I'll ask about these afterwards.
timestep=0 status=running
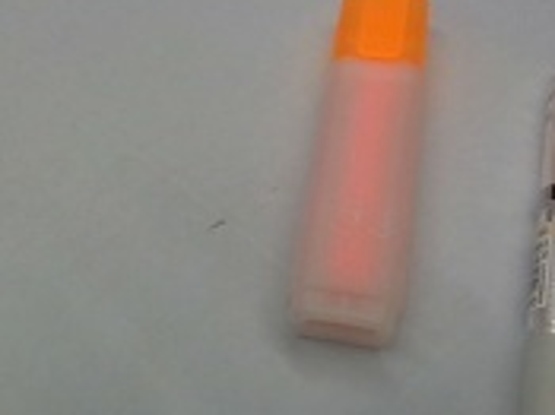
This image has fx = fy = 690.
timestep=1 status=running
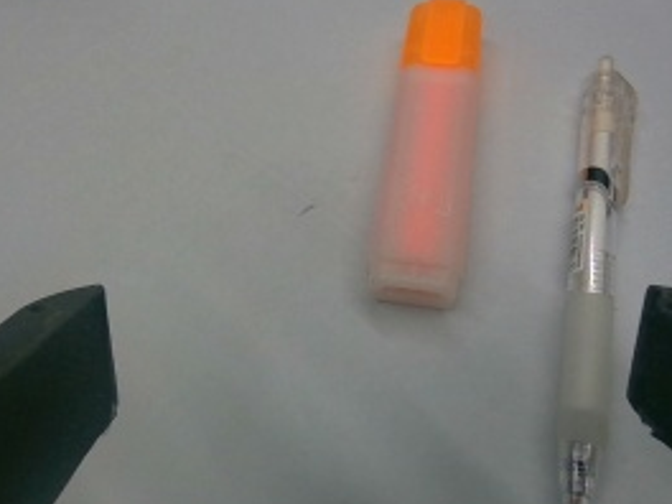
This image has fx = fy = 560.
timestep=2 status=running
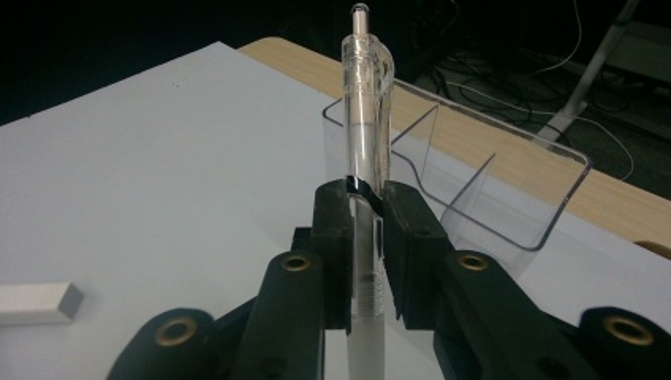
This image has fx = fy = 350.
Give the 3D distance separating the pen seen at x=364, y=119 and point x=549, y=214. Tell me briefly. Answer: Roughly 0.141m in a straight line.
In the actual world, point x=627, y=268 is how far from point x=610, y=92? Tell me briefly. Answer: 1.687m or so.
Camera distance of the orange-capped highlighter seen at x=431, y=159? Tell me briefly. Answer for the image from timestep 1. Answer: Depth: 0.160m.
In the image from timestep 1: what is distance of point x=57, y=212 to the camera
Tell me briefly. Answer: The camera is 0.176m from point x=57, y=212.
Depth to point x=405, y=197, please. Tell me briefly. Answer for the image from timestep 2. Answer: It's roughly 0.091m from the lens.
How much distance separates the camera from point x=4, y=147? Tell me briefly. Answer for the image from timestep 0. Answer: Roughly 0.195m.
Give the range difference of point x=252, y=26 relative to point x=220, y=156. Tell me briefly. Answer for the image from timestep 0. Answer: Around 0.034m deeper.
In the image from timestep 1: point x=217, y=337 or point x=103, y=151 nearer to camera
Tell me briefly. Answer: Closer: point x=217, y=337
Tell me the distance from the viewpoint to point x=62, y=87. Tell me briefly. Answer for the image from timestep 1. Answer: Looks like 0.208m.
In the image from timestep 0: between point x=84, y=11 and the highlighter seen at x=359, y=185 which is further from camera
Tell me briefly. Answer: Point x=84, y=11 is deeper.
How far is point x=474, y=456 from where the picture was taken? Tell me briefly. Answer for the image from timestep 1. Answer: Around 0.131m.
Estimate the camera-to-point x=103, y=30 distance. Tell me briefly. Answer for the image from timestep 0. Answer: Roughly 0.226m.
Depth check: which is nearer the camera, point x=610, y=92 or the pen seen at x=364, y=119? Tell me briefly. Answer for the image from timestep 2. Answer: The pen seen at x=364, y=119, by the look of it.
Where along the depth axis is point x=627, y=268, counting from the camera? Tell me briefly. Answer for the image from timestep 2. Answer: 0.238m from the camera.
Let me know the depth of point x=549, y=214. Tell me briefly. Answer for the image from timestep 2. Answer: Somewhere near 0.182m.
